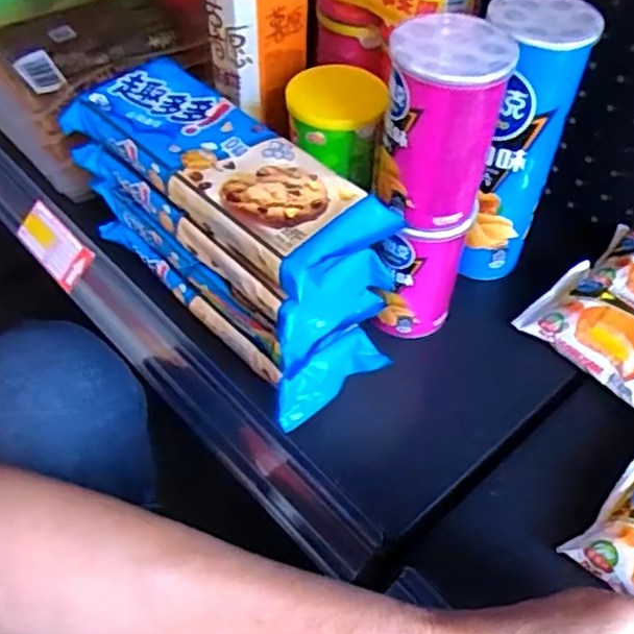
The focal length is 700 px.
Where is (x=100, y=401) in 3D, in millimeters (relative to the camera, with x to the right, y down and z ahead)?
(-131, 51, 423)

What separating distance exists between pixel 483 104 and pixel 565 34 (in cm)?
8.4

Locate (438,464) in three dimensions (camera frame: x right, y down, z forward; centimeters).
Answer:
(8.3, 10.1, 47.5)

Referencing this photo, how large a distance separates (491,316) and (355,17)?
254 mm

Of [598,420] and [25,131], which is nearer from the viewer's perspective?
[598,420]

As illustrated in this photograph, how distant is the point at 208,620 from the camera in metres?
0.306

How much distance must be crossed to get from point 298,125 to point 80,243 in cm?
22.8

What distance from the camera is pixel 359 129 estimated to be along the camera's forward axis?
18.32 inches

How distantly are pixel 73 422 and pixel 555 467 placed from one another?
0.311m

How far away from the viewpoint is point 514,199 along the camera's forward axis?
1.694 ft

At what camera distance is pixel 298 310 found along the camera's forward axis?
404 millimetres

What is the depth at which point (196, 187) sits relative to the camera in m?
0.414

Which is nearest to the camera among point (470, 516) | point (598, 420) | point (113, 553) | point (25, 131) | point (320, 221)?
point (113, 553)

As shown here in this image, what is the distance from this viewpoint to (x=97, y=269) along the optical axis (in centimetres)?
57.5

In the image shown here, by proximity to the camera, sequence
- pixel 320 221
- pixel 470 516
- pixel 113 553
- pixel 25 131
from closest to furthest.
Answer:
pixel 113 553 < pixel 320 221 < pixel 470 516 < pixel 25 131

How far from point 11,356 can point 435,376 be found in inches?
11.54

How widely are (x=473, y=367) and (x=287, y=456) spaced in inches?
6.31

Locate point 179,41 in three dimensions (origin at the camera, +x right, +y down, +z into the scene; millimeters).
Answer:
(-111, -224, 570)

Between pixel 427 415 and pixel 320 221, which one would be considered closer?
pixel 320 221

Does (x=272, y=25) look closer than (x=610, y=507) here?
No

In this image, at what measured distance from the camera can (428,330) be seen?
53.1cm

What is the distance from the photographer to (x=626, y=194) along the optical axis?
57.9cm

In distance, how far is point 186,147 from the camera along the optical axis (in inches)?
17.22
